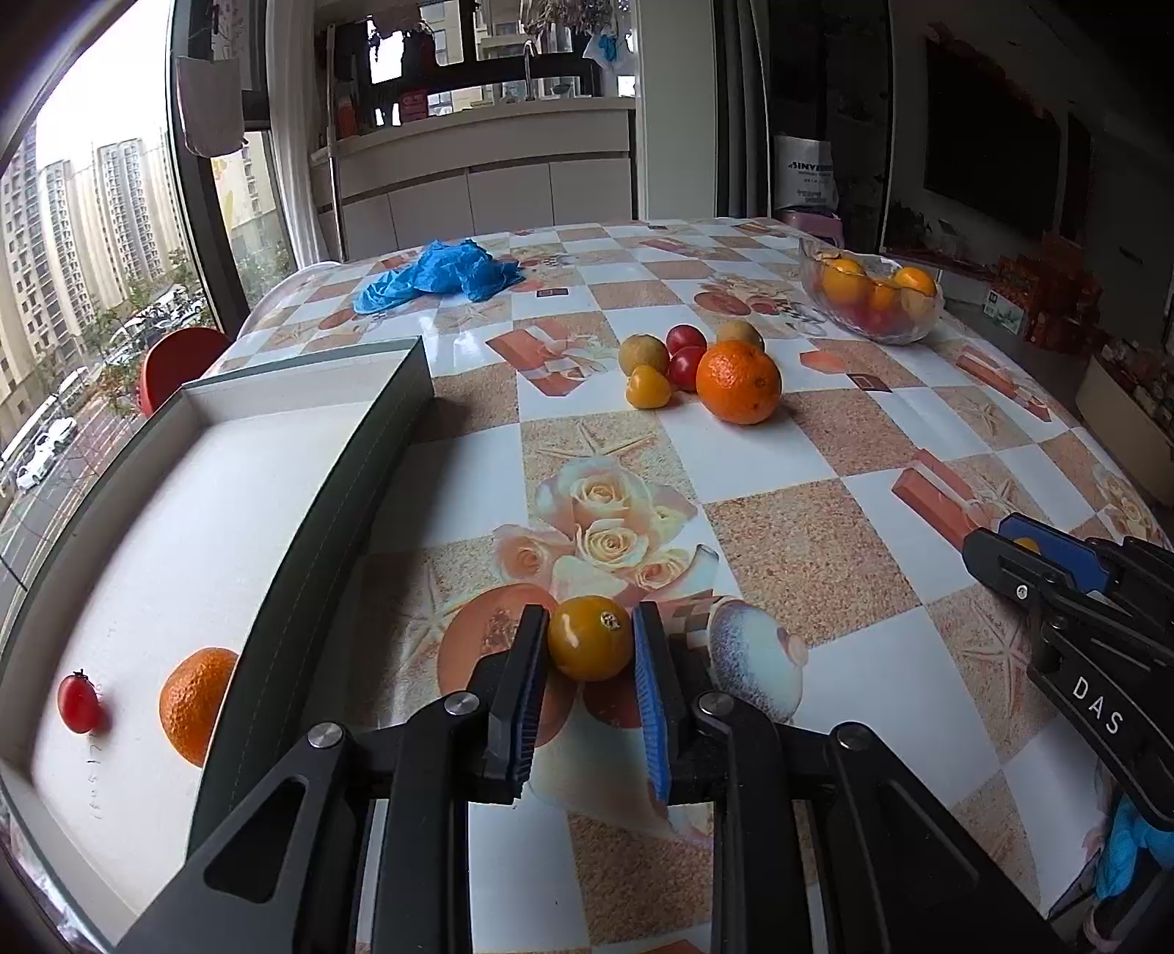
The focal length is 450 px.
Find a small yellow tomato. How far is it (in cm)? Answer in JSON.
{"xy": [588, 634], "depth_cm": 10.7}
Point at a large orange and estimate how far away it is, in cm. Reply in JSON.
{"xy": [739, 382], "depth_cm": 17.7}
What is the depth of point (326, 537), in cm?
12.9
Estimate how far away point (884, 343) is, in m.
0.273
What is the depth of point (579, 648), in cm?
10.7
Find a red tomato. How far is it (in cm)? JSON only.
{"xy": [682, 365], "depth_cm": 20.9}
